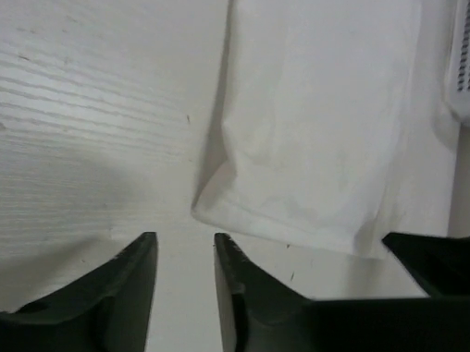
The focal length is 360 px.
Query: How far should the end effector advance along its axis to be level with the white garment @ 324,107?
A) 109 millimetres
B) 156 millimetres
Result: B) 156 millimetres
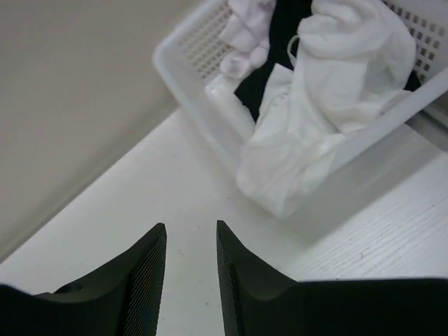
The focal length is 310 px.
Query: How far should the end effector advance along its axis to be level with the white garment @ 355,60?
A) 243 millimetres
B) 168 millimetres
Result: A) 243 millimetres
